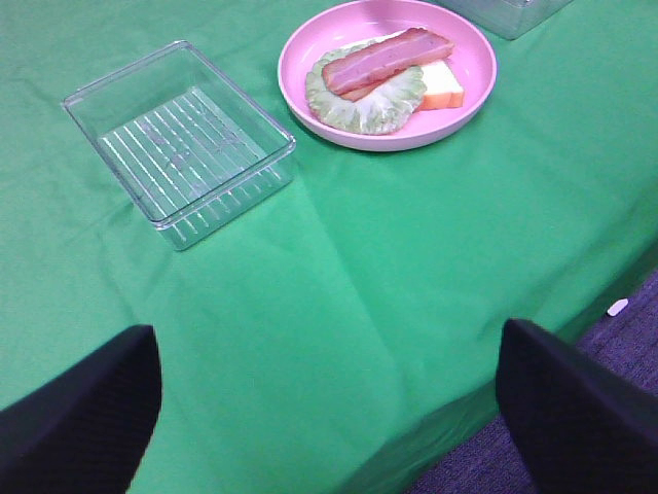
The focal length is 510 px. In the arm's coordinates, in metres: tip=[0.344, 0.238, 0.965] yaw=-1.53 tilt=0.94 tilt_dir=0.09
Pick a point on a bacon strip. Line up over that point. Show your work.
Bacon strip: pixel (377, 62)
Where the gripper would land: (343, 481)
Error right in the picture: about 0.038 m
Error up in the picture: about 0.358 m
Picture right, in the arm's axes = (cos(yaw), sin(yaw)) = (cos(-1.53), sin(-1.53)) = (0.041, -0.999)
Picture up, in the arm's axes = (-sin(yaw), cos(yaw)) = (0.999, 0.041)
Move = error right * picture right + error up * picture up = 0.038 * (0.041, -0.999) + 0.358 * (0.999, 0.041) = (0.359, -0.023) m
Goal = tip + move = (0.344, 0.238) + (0.359, -0.023) = (0.703, 0.215) m
Distance to move = sqrt(0.359^2 + (-0.023)^2) = 0.360 m
Already lined up (within 0.02 m)? 0.360 >= 0.02, so no
